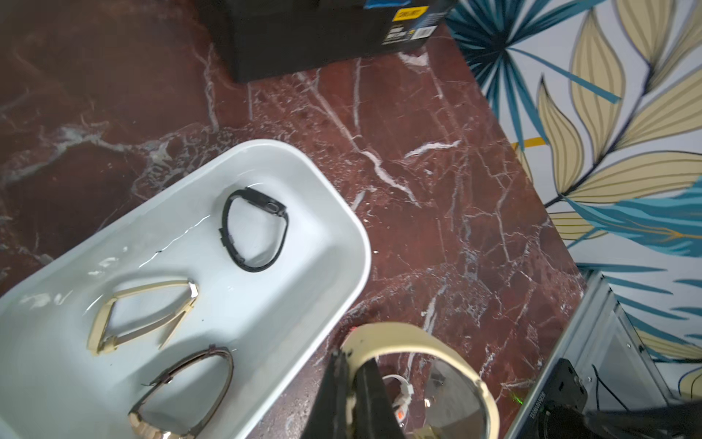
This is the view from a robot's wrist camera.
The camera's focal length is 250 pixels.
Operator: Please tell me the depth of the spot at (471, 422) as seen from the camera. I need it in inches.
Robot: 4 in
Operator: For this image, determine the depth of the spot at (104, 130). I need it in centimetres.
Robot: 23 cm
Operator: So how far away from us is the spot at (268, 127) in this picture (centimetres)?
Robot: 29 cm
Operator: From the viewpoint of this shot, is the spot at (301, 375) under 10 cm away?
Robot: nope
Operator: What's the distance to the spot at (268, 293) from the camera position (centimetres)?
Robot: 25 cm
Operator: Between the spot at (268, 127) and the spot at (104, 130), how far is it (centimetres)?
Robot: 15 cm
